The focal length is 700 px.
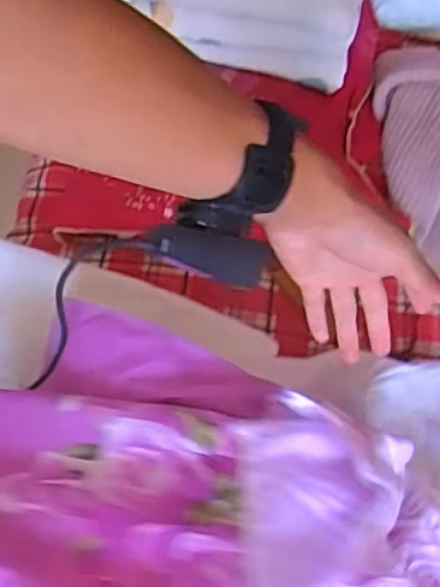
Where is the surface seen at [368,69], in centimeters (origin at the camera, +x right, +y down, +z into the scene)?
(20.8, -31.3, 101.7)

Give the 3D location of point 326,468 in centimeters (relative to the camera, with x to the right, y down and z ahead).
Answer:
(8.8, 14.4, 56.6)

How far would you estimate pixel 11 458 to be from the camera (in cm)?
54.7

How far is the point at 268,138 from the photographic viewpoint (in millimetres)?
392

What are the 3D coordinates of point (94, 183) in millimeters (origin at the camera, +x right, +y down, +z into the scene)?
(-156, -135, 873)

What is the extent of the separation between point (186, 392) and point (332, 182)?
24.3 centimetres

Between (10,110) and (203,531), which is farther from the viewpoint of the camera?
(203,531)

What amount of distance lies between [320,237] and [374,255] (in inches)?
1.46

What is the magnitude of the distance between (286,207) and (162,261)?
43.0 centimetres

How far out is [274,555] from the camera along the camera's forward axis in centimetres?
50.8

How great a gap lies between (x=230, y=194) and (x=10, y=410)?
0.901 ft

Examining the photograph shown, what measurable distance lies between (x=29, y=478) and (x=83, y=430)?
0.056 meters

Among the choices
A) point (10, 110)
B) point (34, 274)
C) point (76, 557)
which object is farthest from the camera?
point (34, 274)

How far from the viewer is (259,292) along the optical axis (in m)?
0.846

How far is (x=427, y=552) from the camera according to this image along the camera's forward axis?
0.646 metres

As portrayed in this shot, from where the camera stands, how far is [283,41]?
0.883m

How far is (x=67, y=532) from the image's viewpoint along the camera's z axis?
0.486m

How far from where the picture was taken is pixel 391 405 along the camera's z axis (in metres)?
0.759

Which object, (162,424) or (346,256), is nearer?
(346,256)

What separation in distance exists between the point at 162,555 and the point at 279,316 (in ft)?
1.308

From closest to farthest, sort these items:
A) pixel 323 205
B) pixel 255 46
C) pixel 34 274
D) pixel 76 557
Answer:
pixel 323 205
pixel 76 557
pixel 34 274
pixel 255 46

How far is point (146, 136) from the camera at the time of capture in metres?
0.342

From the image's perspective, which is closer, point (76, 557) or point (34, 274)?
point (76, 557)
